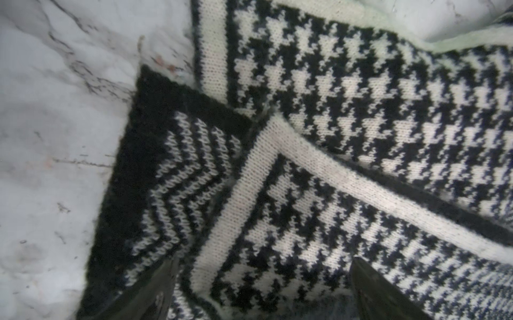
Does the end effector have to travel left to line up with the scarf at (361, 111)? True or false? false
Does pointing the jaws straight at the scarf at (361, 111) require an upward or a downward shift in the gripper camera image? Up, in its own frame.
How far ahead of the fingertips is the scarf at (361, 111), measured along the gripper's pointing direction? Roughly 5.8 cm ahead of the tips.
